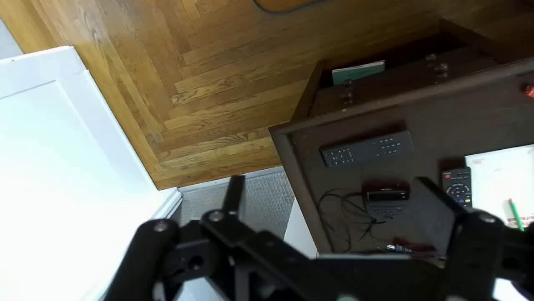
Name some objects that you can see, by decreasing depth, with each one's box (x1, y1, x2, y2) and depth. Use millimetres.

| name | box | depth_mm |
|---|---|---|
| white door | [0, 46, 179, 301] | 1336 |
| green book | [332, 61, 385, 85] | 994 |
| black cable | [317, 188, 385, 253] | 705 |
| black electronic device | [364, 189, 409, 220] | 642 |
| dark wooden drawer | [310, 47, 498, 117] | 609 |
| black electronic device | [320, 130, 413, 168] | 588 |
| black remote control | [442, 167, 473, 208] | 585 |
| white paper notepad | [465, 145, 534, 228] | 577 |

